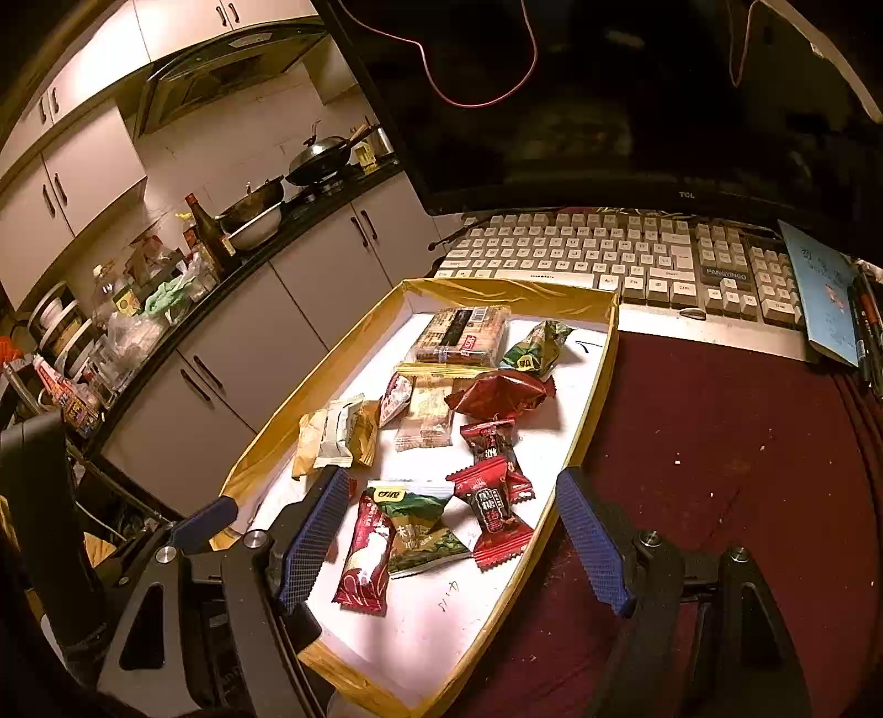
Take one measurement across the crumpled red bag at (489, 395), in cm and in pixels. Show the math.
Real size ≈ 7.1 cm
Opposite edges: (445, 400), (554, 389)
Size in pixels = √((554 - 445)² + (400 - 389)²) = 110 px
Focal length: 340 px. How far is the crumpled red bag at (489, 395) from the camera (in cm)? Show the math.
Distance from the camera = focal length · real size / size in pixels = 340 · 7.1 / 110 = 21.9 cm
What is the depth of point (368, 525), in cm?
19.5
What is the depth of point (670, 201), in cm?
27.8
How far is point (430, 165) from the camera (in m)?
0.38
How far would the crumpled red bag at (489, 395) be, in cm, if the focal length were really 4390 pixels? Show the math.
Distance from the camera = focal length · real size / size in pixels = 4390 · 7.1 / 110 = 283.4 cm
